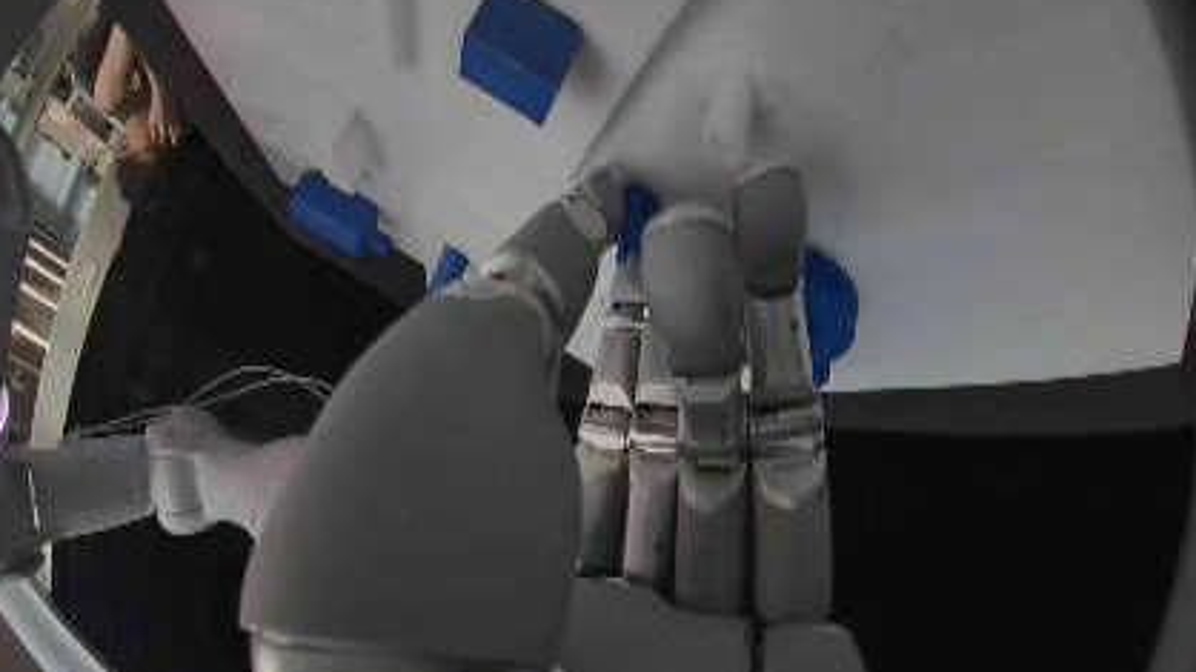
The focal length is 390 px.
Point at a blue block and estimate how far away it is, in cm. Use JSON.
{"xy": [522, 50], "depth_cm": 6.8}
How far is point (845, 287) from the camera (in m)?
0.099
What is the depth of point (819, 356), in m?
0.123
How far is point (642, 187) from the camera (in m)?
0.120
